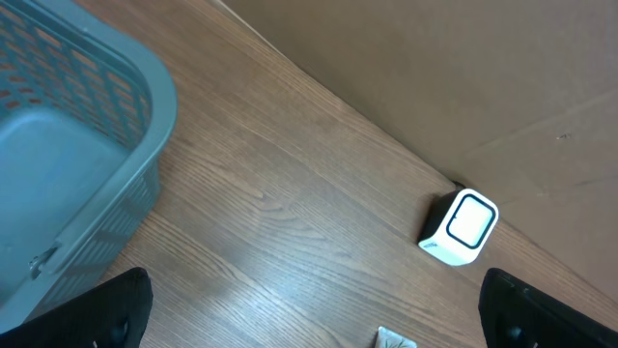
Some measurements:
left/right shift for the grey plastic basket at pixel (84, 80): left by 23.8 cm
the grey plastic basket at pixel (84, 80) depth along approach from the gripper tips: 26.4 cm
